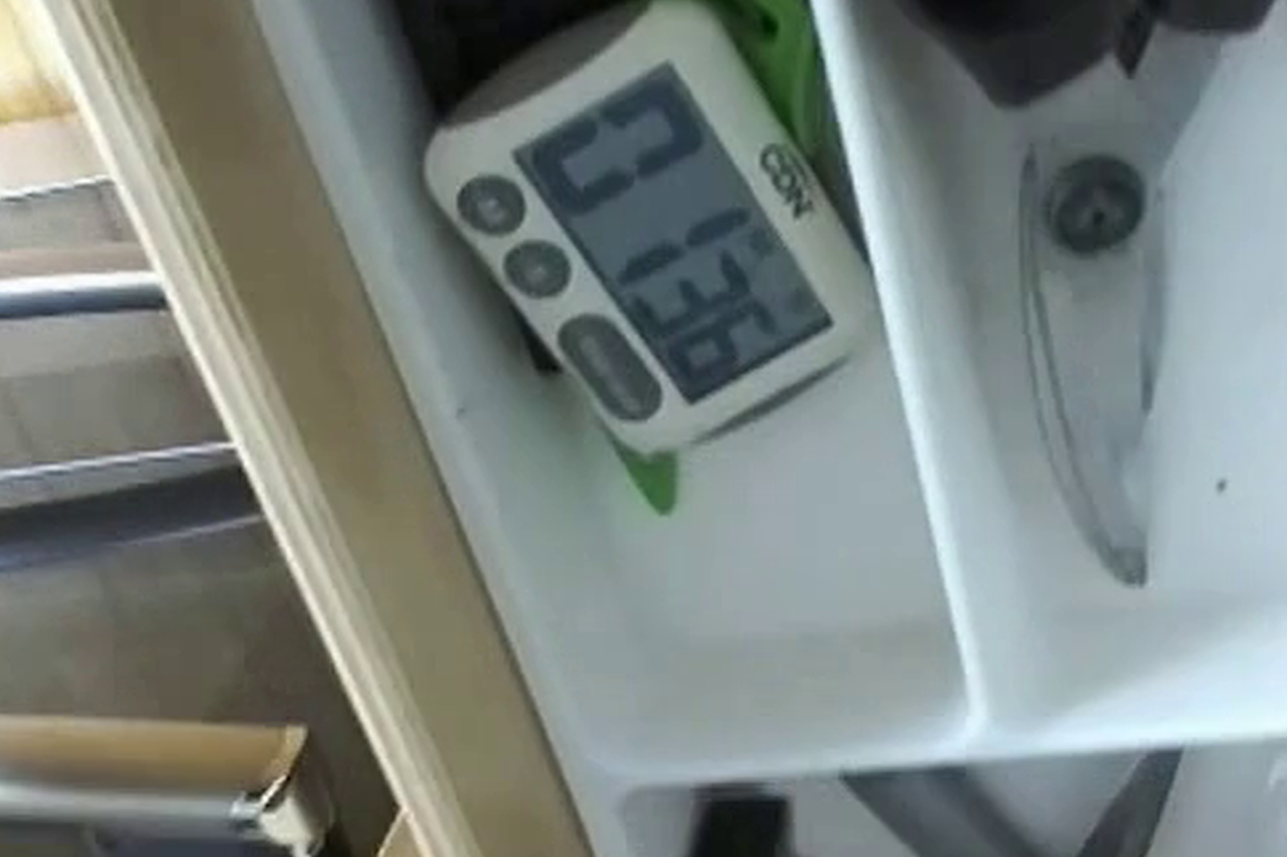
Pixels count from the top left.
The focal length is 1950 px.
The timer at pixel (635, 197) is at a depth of 0.36 metres.
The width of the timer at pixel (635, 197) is 0.06 metres.
